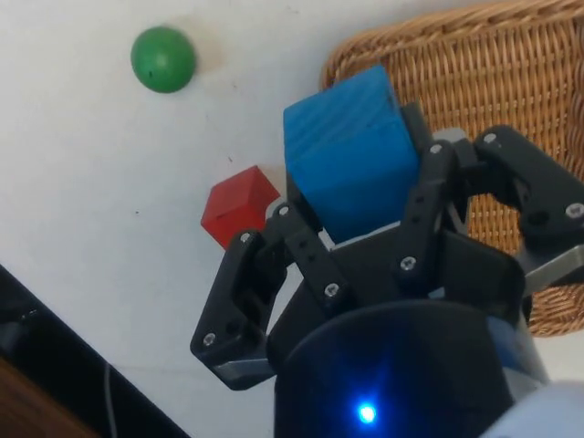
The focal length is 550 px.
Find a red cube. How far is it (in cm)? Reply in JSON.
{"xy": [238, 205], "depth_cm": 43.6}
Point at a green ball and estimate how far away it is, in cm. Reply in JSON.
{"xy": [162, 59], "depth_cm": 36.9}
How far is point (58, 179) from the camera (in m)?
0.498
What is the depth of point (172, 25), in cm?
39.3
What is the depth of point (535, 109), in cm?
39.2
